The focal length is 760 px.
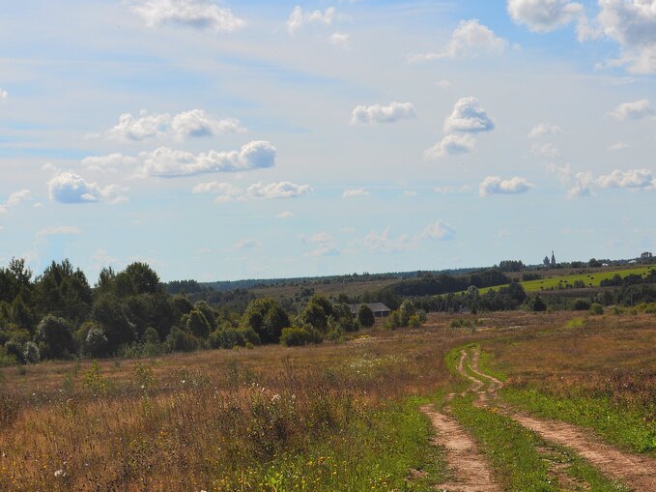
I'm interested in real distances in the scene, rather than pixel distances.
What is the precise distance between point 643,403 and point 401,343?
186 feet

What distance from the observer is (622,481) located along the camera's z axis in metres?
12.8

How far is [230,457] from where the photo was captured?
13338 mm

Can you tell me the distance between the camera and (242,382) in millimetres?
22321

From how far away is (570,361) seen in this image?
44951 mm

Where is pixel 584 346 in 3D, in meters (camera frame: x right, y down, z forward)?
(18.82, 7.43, 57.81)

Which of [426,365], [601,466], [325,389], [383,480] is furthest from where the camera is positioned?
[426,365]

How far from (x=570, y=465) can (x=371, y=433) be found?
4143 millimetres

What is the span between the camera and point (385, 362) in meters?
47.8

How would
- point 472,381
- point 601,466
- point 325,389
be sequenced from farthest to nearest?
point 472,381 → point 325,389 → point 601,466

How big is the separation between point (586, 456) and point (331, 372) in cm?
1778

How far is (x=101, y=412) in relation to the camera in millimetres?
17839

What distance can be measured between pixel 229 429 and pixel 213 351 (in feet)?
215

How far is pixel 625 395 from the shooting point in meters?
22.7

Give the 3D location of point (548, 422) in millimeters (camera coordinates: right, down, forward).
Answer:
(5804, 4688, 20679)

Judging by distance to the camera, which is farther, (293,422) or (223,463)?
(293,422)

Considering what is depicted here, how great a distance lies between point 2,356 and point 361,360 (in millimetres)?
34410

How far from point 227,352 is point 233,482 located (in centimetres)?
6362

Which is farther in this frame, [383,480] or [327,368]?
[327,368]

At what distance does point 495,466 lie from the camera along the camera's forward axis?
562 inches

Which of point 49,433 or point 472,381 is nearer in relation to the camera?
point 49,433

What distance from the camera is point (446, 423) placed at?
21110 mm

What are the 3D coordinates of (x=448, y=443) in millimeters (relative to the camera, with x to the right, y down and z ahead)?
(2688, 4427, 17351)
